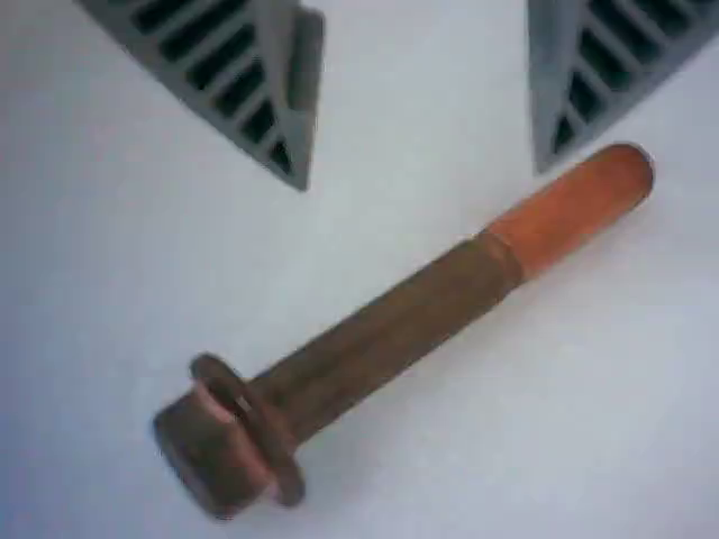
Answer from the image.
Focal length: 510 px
1. So how far away from us is pixel (529,517) in this picture in cm?
Approximately 21.4cm
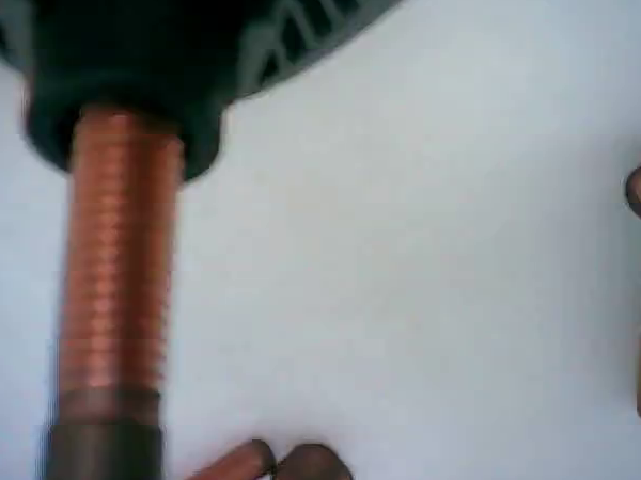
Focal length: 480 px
2. So how far away from us is pixel (415,452) in this picture in cm?
Approximately 18.0cm
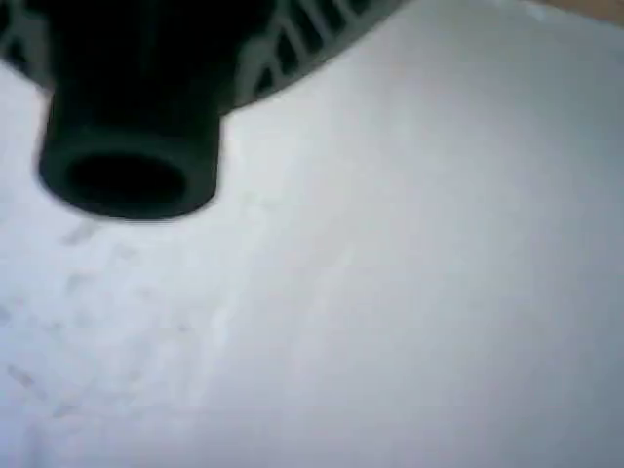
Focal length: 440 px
3. So how far away from us is pixel (339,310) in this picture in cm?
Approximately 23.3cm
